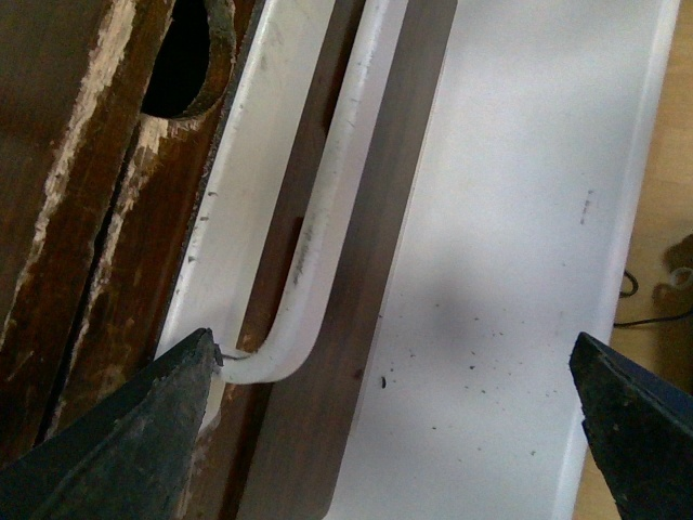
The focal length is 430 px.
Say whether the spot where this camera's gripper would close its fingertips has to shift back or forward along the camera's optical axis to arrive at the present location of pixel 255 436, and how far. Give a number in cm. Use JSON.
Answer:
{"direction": "forward", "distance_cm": 6.3}

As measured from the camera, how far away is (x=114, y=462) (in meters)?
0.065

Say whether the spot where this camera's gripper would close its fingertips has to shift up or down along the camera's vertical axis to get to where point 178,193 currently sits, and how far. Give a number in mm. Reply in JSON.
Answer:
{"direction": "up", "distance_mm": 37}

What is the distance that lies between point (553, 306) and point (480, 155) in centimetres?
10.3

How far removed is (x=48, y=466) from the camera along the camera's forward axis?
0.200 feet

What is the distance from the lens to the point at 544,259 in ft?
0.815

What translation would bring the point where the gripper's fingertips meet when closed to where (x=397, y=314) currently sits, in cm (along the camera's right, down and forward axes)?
(2.2, 1.2, 17.2)

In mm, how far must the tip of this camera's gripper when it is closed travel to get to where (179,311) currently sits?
56

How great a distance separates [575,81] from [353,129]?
0.707 feet

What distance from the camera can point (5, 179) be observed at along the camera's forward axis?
0.091m

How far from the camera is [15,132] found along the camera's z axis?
9.3 cm

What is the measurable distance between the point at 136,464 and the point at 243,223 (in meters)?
0.072

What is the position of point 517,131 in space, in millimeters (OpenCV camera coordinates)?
(106, -84, 269)

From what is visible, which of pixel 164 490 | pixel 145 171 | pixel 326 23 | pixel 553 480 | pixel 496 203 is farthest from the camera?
pixel 496 203

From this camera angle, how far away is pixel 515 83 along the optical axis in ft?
0.901

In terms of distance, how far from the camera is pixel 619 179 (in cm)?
24.2

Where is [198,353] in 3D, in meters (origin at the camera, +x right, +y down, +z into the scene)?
(-0.031, 0.019, 0.092)

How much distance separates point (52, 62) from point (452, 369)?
23.1cm

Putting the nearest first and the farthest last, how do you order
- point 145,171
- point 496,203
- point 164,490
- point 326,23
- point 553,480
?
point 164,490 → point 145,171 → point 326,23 → point 553,480 → point 496,203

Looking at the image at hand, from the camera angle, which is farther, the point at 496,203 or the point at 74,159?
the point at 496,203

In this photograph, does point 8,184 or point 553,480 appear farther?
point 553,480

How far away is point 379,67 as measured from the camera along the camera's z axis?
121mm

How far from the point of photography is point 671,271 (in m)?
0.869

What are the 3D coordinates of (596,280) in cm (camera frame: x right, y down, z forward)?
(13.7, 0.8, 23.6)

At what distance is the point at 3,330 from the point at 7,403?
15mm

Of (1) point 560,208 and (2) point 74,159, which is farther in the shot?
(1) point 560,208
